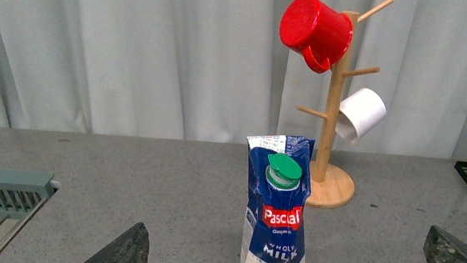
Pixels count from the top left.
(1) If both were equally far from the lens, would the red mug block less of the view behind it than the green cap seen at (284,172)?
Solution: no
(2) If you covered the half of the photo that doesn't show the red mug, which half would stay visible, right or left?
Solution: right
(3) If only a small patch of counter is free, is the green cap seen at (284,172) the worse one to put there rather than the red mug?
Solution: no
